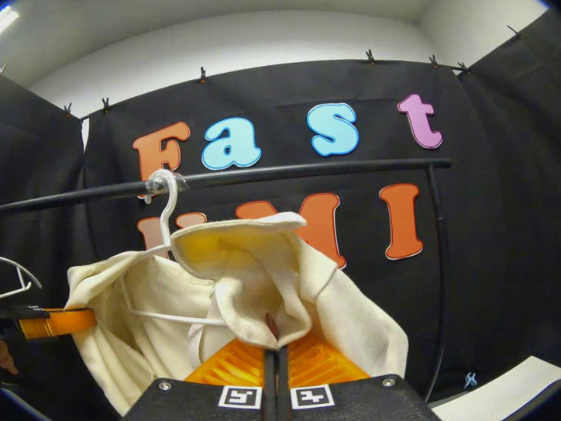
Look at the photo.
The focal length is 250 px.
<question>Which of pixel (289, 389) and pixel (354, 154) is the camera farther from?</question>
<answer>Pixel (354, 154)</answer>
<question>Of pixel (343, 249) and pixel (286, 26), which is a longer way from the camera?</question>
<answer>Pixel (286, 26)</answer>
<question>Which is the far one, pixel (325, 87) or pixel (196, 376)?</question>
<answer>Pixel (325, 87)</answer>
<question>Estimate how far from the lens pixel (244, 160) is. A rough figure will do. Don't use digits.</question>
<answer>Ninety-three centimetres</answer>
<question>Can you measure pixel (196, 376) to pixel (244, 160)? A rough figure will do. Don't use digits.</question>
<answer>Ninety-one centimetres</answer>
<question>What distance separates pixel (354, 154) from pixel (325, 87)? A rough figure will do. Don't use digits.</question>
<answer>Thirty-seven centimetres</answer>
